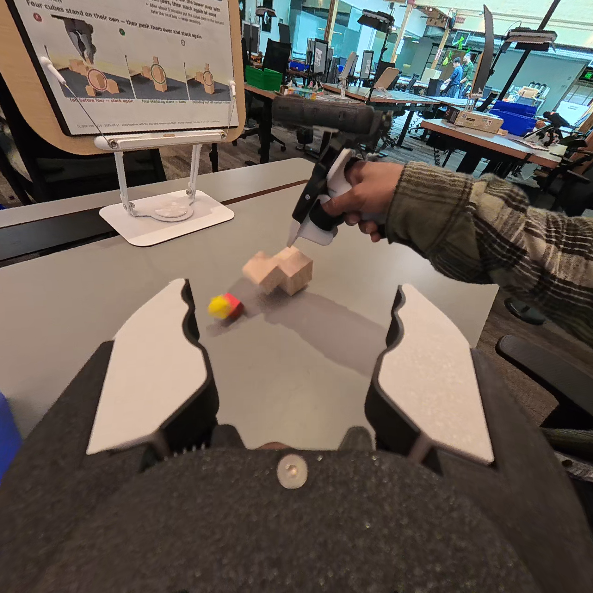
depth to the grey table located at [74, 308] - 13.3 inches
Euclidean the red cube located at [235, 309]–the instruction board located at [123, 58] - 14.4 inches
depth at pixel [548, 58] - 178.0 inches
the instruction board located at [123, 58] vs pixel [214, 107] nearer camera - the instruction board located at [123, 58]
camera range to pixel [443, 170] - 9.7 inches
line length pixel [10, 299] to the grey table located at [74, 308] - 3.1 inches
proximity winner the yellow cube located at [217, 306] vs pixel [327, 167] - pixel [327, 167]
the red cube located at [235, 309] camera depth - 14.4 inches
